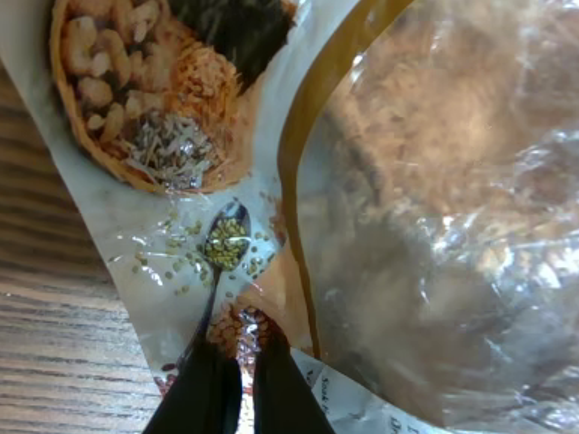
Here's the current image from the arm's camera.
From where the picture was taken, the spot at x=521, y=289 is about 4 inches away.
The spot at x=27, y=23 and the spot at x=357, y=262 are 3 inches apart.
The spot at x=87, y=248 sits 4 inches from the camera.
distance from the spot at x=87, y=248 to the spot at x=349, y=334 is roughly 2 inches
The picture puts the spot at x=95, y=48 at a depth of 3 inches.
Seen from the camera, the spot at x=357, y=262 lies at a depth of 4 inches.
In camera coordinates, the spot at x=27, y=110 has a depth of 3 inches.
